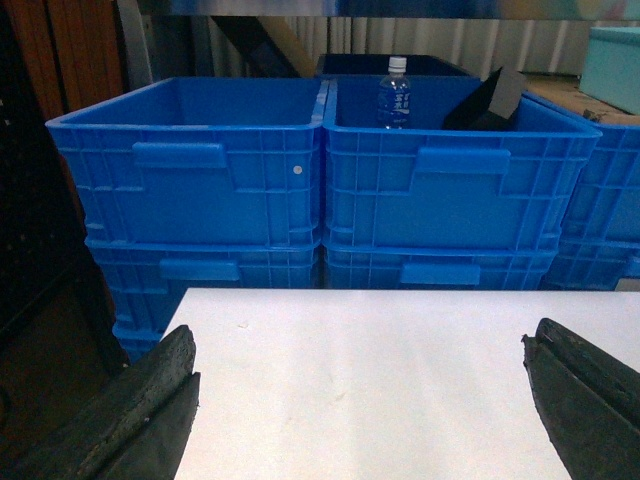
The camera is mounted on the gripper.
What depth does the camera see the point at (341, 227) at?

roughly 52.1 cm

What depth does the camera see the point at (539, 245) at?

roughly 52.7 cm

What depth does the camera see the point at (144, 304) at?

roughly 58.4 cm

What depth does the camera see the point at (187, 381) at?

roughly 9.6 cm

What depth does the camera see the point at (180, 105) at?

roughly 81.9 cm

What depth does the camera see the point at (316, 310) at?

roughly 50.8 cm

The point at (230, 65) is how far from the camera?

roughly 131.2 cm

